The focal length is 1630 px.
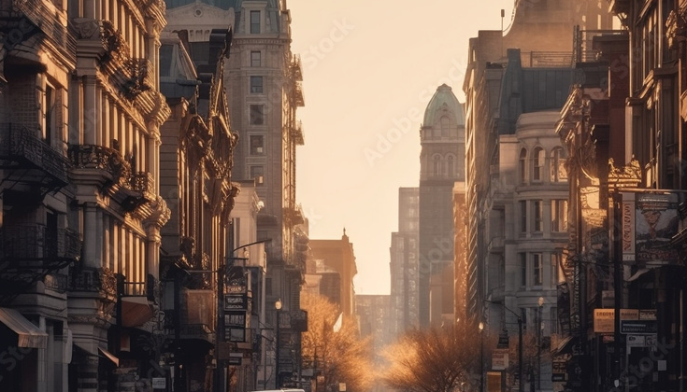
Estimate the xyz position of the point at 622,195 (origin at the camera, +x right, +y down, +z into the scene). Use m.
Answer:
(9.69, -0.02, 56.45)

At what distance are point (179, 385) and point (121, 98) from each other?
1455 cm

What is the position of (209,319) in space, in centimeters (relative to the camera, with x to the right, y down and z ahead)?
(-654, 606, 7973)

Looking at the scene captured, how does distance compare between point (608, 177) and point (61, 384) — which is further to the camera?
point (608, 177)

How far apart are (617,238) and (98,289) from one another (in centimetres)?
2193

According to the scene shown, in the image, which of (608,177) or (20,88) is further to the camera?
(608,177)

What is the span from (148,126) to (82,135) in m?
14.2

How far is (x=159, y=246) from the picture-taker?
7628 cm

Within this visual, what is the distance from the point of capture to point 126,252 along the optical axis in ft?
219

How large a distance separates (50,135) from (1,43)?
23.4 ft

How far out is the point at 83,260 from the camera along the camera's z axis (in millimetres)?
58252

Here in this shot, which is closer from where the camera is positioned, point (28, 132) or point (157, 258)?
point (28, 132)

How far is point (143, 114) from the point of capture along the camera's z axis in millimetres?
70099

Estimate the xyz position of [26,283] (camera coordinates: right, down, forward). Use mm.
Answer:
(-9445, 2606, 48624)

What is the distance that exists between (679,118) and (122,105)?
2180cm

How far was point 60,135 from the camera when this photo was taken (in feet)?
177

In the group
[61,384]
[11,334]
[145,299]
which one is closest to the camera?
[11,334]

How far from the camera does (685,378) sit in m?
59.8

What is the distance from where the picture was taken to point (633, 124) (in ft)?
239

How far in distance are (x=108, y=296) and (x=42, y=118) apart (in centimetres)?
1018

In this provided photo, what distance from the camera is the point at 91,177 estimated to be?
57253 mm

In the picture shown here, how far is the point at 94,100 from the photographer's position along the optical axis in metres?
57.9

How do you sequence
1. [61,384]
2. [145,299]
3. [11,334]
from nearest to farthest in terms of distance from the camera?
[11,334], [61,384], [145,299]
